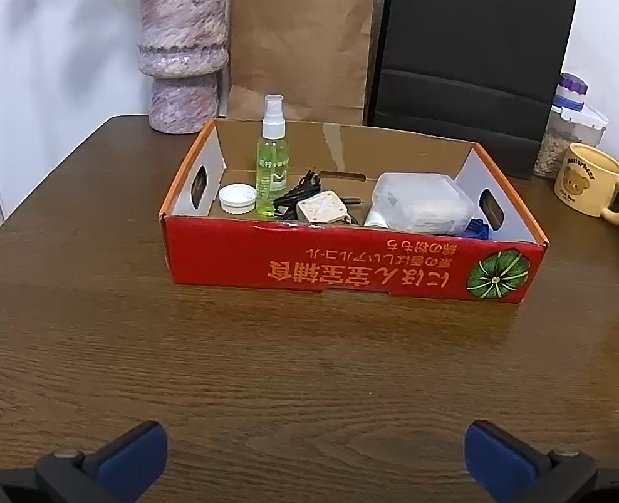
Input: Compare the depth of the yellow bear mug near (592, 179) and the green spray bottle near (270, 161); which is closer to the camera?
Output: The green spray bottle is closer.
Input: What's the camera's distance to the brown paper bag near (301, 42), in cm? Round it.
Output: Looks like 63 centimeters.
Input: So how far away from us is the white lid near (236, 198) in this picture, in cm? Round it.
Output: 49 centimeters, roughly.
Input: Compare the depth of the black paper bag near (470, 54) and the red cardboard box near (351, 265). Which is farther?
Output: The black paper bag.
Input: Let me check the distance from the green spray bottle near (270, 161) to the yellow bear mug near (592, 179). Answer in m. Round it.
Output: They're about 0.45 meters apart.
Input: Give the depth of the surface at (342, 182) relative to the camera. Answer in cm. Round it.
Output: 57 centimeters.
